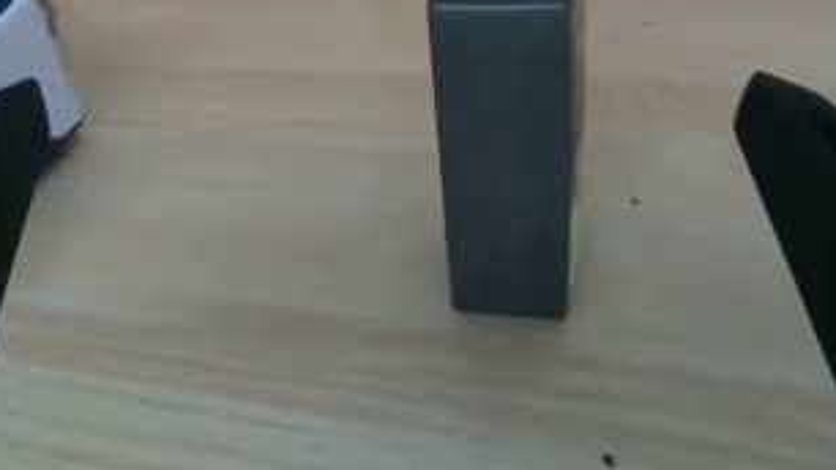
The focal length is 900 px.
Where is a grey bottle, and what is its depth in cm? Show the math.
Location: (504, 118)
Edges: (430, 51), (580, 51)
Size in pixels = 580 - 430 = 150 px
Real size ~ 3.5 cm
Depth = focal length * real size / size in pixels = 900 * 3.5 / 150 = 21.0 cm
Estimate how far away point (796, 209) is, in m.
0.103
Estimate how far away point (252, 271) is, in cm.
29.0
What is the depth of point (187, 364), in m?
0.261
